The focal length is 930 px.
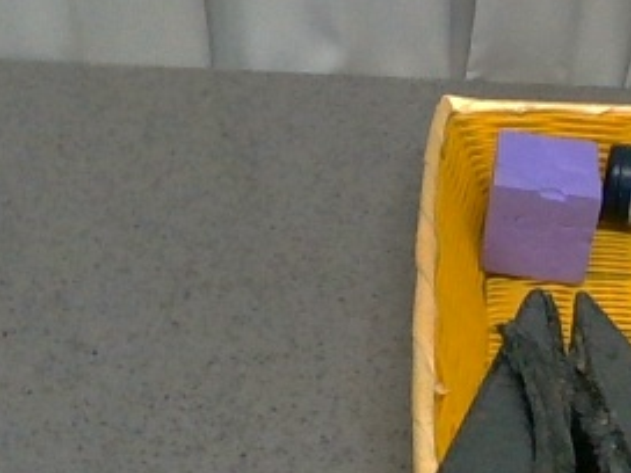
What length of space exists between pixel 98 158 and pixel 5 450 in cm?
23.7

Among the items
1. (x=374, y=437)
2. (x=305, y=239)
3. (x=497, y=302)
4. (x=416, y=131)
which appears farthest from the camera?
(x=416, y=131)

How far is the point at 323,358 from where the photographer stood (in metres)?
0.48

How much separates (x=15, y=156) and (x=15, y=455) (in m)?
0.25

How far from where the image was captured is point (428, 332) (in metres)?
0.40

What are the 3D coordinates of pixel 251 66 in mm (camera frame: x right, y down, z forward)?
(-48, -134, 732)

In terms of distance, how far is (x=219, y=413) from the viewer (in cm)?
45.9

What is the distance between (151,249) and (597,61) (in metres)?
0.36

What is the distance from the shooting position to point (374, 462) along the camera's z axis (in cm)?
43.2

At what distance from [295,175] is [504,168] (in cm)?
17.0

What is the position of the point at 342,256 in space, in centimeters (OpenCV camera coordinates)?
(1.7, 1.1, 54.6)

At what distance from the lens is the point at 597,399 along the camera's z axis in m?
0.08

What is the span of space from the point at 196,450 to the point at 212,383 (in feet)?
0.13

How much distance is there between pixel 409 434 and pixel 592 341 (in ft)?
1.20

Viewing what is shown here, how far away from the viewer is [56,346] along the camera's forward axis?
500 mm

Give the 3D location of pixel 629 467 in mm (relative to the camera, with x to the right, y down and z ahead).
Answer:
(25, 18, 72)

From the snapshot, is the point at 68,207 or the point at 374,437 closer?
the point at 374,437

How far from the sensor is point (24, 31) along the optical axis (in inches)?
28.78

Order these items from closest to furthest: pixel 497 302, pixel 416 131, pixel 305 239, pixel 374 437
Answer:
pixel 374 437 → pixel 497 302 → pixel 305 239 → pixel 416 131

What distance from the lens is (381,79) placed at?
2.346 ft

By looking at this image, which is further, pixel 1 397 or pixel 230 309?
pixel 230 309

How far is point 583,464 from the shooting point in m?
0.08

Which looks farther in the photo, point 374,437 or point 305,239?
point 305,239
